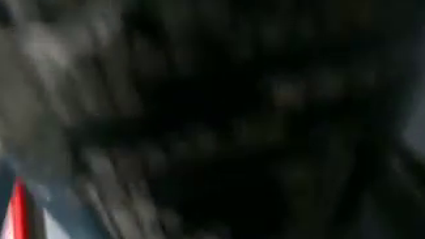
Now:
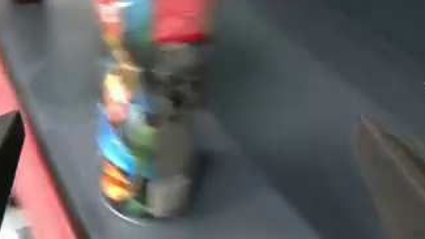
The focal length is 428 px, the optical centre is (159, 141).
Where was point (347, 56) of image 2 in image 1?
out of view
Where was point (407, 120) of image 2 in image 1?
out of view
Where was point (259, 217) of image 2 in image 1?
out of view
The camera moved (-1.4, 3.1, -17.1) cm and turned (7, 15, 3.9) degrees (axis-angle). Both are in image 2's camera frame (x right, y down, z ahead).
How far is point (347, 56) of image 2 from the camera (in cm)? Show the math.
Same point in image 1: out of view, so can't triangulate
Depth by eye ~ 39.9 cm
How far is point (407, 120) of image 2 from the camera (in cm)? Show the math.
Same point in image 1: out of view, so can't triangulate
Depth by eye ~ 36.2 cm
